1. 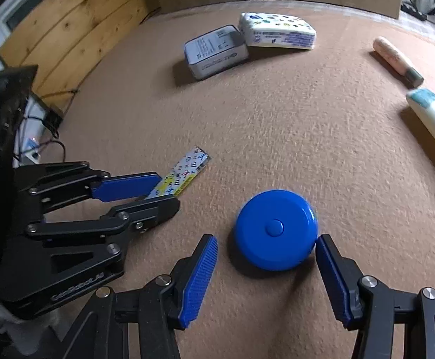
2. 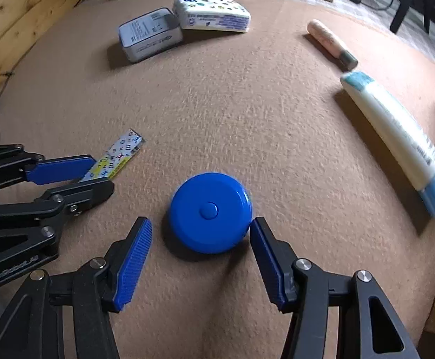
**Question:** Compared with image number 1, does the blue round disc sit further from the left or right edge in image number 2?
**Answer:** right

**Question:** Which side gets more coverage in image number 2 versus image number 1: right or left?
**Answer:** right

